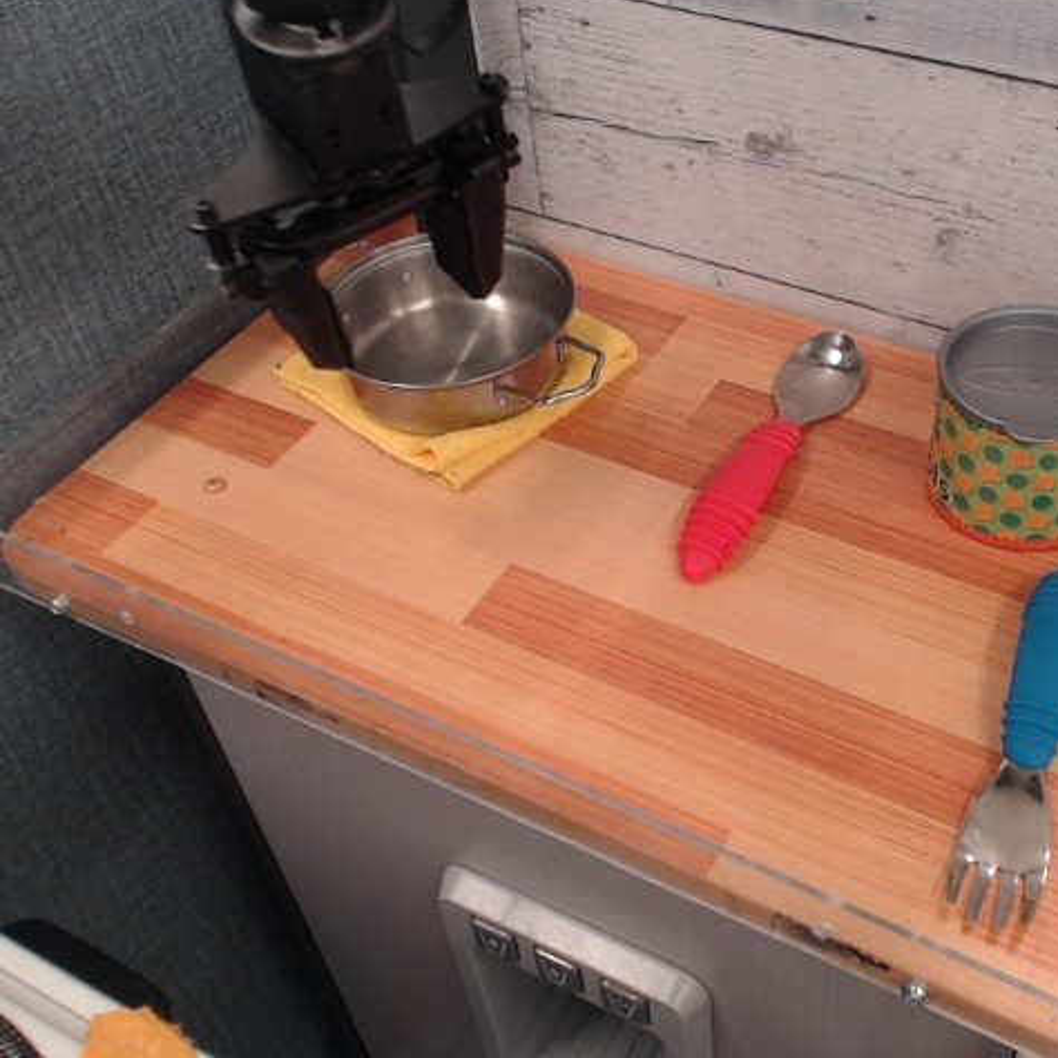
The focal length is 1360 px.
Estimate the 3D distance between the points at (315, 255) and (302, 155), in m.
0.031
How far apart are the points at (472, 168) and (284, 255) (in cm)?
6.2
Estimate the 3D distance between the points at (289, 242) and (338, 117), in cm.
4.4
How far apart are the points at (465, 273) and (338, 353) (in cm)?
5.3
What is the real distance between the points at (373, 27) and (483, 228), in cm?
8.4
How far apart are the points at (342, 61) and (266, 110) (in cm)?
5.4
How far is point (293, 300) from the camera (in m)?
0.394
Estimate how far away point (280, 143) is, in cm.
39.1
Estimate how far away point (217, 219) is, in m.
0.372
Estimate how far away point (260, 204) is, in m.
0.376
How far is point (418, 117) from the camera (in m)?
0.398
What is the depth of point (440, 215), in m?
0.438
